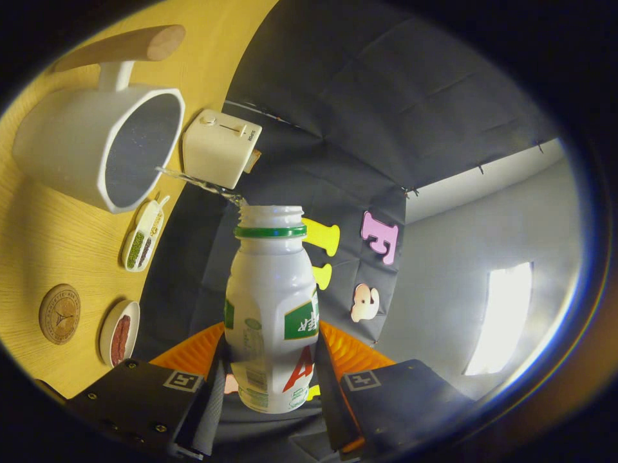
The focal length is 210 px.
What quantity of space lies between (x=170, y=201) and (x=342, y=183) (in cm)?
93.6

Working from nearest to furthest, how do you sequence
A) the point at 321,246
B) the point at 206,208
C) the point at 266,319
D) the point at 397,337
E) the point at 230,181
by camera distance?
the point at 266,319
the point at 230,181
the point at 206,208
the point at 321,246
the point at 397,337

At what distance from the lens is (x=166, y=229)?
0.678m

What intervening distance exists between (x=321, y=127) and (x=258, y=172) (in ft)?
1.612

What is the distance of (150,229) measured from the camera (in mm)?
421

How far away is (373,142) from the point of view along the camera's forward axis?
44.17 inches

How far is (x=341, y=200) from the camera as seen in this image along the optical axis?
119.8 centimetres

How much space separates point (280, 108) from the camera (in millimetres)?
939

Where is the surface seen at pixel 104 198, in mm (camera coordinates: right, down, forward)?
(-95, -20, 63)

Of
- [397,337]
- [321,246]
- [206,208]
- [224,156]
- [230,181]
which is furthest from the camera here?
[397,337]

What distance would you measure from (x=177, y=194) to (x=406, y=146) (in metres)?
1.255

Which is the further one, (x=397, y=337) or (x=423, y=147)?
(x=397, y=337)

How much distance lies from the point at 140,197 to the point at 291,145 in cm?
110.2

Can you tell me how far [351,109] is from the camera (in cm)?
90.3

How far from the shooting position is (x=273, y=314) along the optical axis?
87 mm

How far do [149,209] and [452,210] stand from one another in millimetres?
2581

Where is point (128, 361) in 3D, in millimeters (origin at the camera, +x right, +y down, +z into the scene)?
(-74, 64, 46)

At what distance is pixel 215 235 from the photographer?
78.1cm

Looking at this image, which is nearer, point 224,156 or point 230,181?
point 224,156

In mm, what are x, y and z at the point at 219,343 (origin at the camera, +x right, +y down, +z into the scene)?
(-48, 73, 95)

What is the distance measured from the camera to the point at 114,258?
28.0cm
